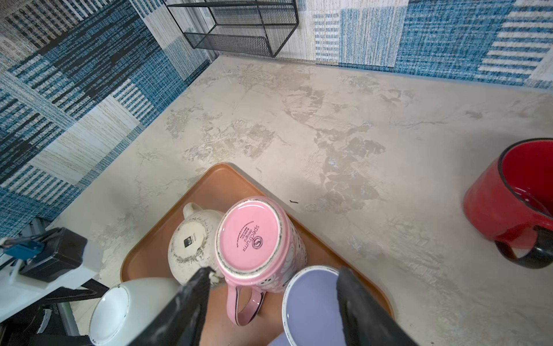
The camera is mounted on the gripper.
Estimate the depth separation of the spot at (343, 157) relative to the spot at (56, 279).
0.17 meters

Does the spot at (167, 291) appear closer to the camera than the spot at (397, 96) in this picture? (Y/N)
Y

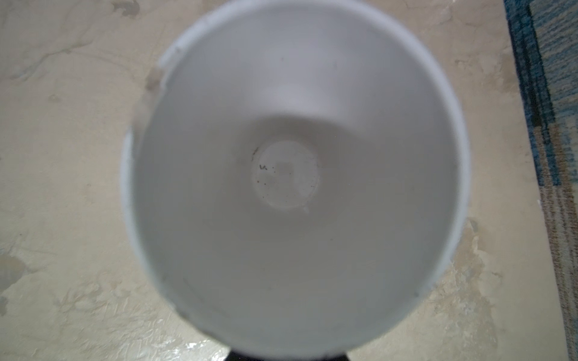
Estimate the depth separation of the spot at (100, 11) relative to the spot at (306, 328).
0.12 meters

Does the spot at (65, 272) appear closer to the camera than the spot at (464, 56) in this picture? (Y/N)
Y

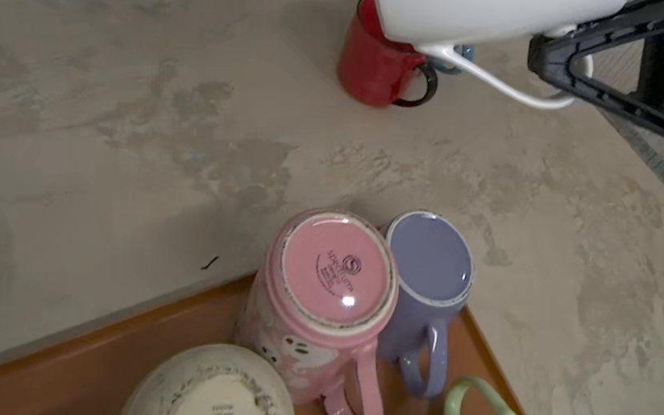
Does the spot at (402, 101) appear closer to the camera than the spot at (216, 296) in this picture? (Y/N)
N

